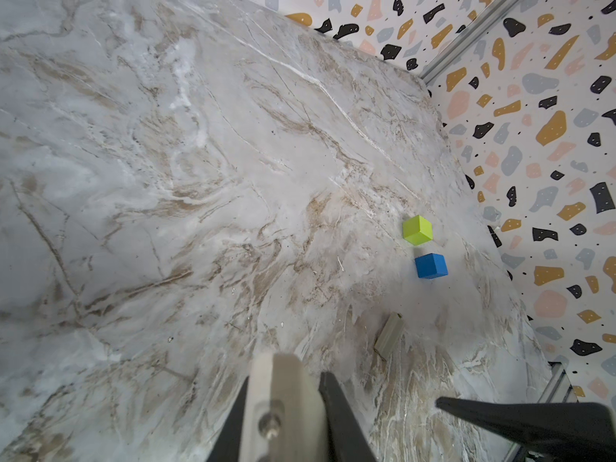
How far from the camera would you say pixel (439,433) is? [cm] No need to be exact.

around 33 cm

How far from the camera would you say pixel (227,188) is? [cm] No need to be exact.

around 27 cm

How far from the camera would you say pixel (310,362) is? [cm] No need to be exact.

around 26 cm

How far from the camera would you say pixel (27,131) is? [cm] No need to be exact.

around 19 cm

How far from the camera would you say pixel (204,433) is? [cm] No need to be exact.

around 19 cm

